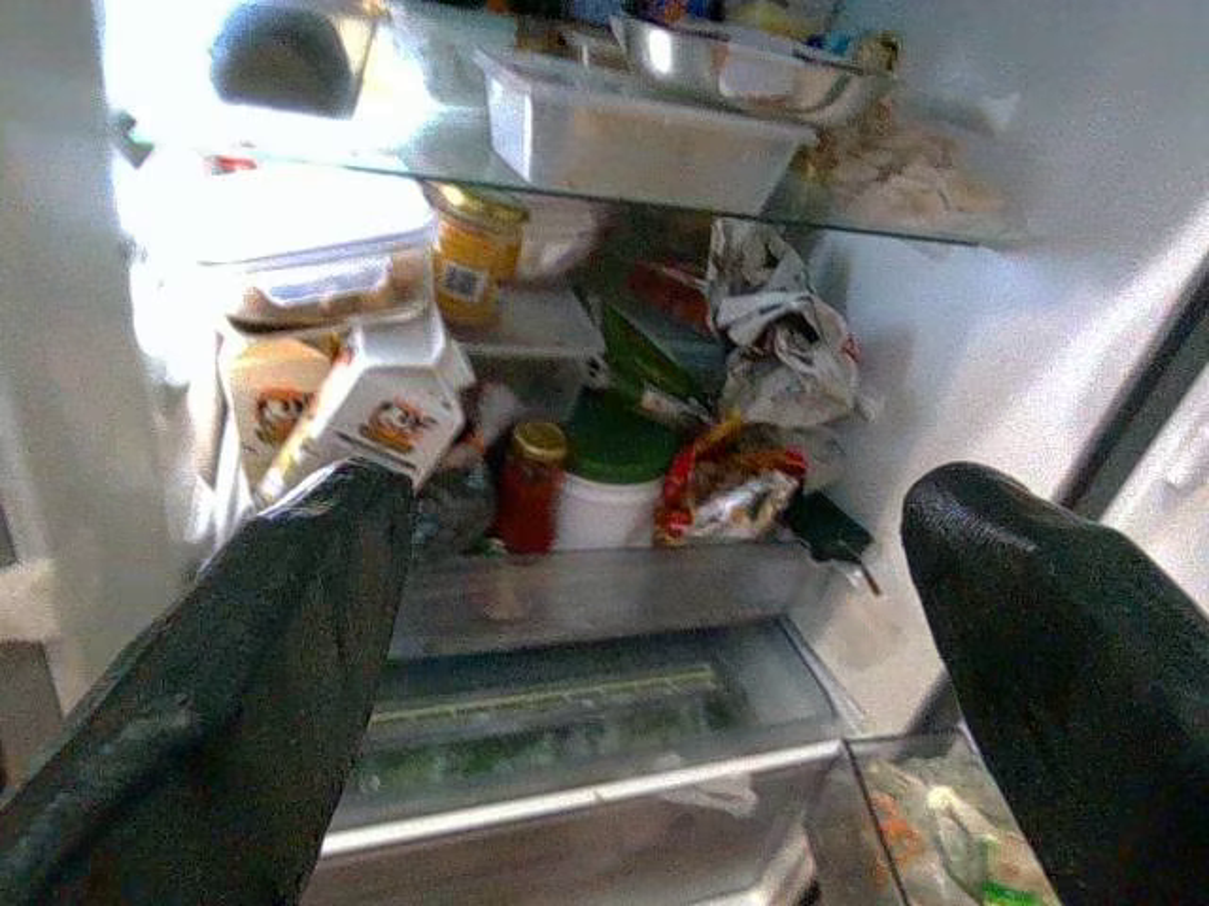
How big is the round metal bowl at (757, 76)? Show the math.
True size ~ 13.1 cm
Edges: (626, 52), (874, 99)
Apparent size = sqrt((874 - 626)**2 + (99 - 52)**2) = 252 px
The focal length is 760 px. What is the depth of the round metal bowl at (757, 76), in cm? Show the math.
Depth = focal length * true size / apparent size = 760 * 13.1 / 252 = 39.5 cm
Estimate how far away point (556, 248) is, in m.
0.57
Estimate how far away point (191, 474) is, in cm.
44.3
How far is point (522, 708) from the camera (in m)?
0.55
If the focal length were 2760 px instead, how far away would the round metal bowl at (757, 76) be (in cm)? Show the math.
Depth = focal length * true size / apparent size = 2760 * 13.1 / 252 = 143.5 cm
